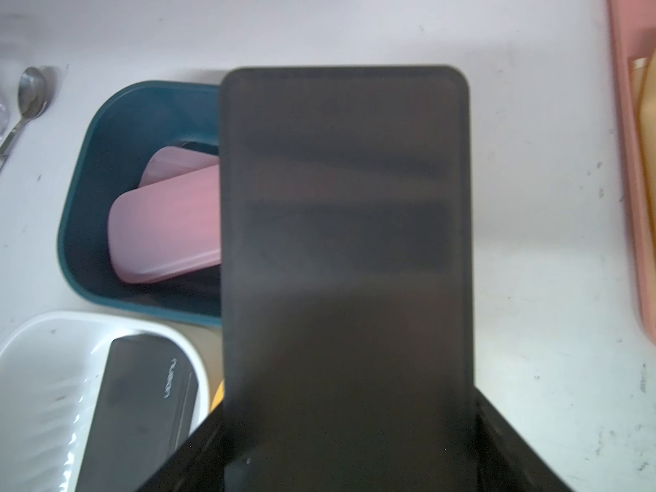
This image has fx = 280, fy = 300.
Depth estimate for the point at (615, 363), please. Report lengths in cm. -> around 20.9 cm
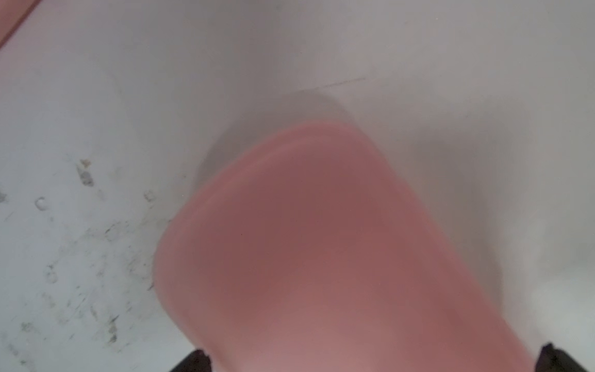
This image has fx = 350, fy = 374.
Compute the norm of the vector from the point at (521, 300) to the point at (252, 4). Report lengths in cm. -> around 12.0 cm
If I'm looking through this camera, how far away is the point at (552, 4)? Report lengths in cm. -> around 8.5 cm
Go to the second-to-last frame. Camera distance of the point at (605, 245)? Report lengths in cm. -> around 22.2 cm
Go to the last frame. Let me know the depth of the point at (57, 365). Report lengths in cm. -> around 14.1 cm
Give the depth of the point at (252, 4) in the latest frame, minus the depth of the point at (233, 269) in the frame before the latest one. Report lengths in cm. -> 2.6 cm
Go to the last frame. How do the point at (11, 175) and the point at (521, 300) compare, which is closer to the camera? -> the point at (521, 300)
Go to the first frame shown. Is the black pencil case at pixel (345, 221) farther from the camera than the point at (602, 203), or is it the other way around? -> the point at (602, 203)
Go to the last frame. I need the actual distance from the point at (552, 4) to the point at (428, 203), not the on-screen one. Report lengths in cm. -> around 6.5 cm
